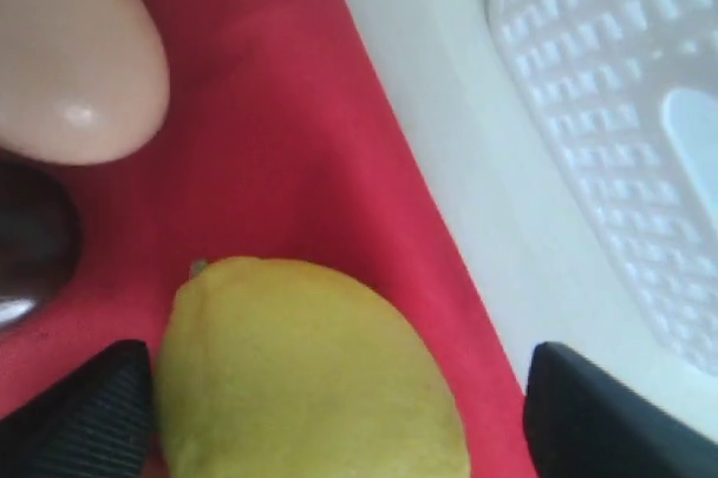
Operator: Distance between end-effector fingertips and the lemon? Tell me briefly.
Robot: Roughly 2.3 cm.
